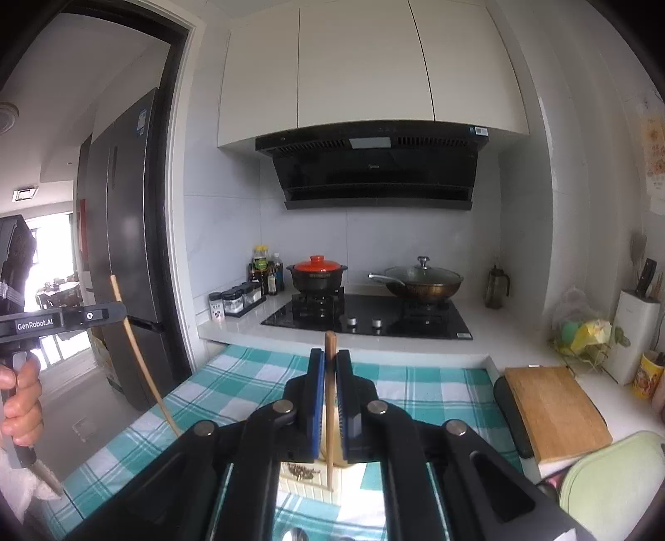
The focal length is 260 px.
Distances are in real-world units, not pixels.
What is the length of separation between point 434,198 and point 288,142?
0.67 metres

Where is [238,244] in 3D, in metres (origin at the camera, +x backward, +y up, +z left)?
(-1.178, 0.211, 0.436)

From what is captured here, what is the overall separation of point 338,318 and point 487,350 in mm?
553

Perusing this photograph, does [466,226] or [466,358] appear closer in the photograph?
[466,358]

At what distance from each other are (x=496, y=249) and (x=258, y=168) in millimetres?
1316

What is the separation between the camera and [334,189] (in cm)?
110.7

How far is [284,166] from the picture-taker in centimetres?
104.5

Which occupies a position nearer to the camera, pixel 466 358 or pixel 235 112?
pixel 466 358

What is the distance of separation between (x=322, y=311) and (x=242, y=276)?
0.48 meters

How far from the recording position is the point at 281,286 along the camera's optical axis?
135.1 cm

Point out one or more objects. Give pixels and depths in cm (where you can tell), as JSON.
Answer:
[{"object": "lidded wok", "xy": [424, 281], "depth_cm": 83.8}, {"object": "pale green board", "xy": [615, 487]}, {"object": "red-lidded pot", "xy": [318, 273], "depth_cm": 98.1}, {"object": "cream holder", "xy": [312, 479], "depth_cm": 29.9}, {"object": "black hob", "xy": [370, 318]}]

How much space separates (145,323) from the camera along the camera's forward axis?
0.95 metres

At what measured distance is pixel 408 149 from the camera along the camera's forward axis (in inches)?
34.83

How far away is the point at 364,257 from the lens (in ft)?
4.14

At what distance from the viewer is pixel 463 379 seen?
61.9 centimetres

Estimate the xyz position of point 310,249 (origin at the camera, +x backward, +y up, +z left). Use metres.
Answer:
(-1.322, 0.203, 0.095)

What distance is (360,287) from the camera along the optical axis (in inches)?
51.16

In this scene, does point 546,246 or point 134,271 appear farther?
point 134,271
